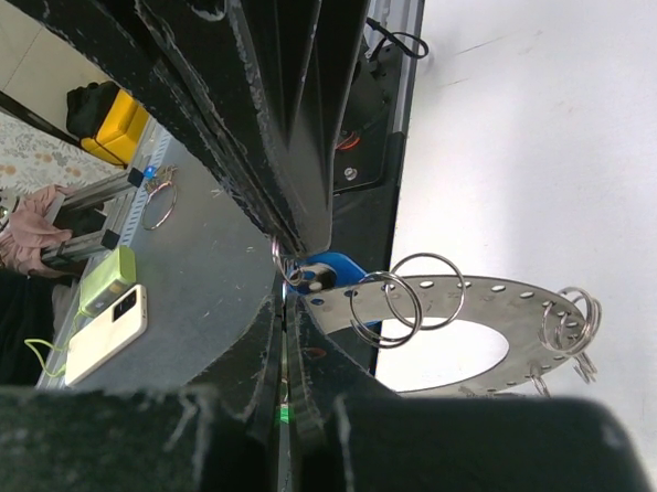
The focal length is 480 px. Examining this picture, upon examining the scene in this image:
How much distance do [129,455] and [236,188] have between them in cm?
10.0

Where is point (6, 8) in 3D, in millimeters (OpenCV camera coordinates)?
(-1607, -1187, 2233)

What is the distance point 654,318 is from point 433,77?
31.7 centimetres

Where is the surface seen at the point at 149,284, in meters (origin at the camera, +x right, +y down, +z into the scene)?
(-0.251, 0.053, 0.646)

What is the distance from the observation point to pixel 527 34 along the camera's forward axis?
0.466 metres

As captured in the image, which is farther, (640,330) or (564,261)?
(564,261)

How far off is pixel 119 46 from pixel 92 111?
264.4 cm

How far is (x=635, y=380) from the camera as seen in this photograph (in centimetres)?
29.2

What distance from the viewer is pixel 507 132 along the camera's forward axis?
42.7 cm

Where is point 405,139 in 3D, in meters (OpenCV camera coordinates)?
(0.078, -0.109, 0.497)

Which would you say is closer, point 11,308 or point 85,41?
point 85,41

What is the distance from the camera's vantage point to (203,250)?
1.992 feet

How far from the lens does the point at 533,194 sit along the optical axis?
15.14 inches

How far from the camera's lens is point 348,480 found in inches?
1.19

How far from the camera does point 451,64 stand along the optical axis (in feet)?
1.659

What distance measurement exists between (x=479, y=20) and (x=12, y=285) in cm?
98.6

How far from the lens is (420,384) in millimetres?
363

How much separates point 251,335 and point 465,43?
49.3 centimetres

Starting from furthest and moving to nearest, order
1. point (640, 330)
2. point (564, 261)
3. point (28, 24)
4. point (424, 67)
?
point (28, 24) → point (424, 67) → point (564, 261) → point (640, 330)

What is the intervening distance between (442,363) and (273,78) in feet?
0.985

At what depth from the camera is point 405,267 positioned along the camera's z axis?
0.419 meters

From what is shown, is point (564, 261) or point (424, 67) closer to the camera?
point (564, 261)

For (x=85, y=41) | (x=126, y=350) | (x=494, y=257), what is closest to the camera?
(x=85, y=41)
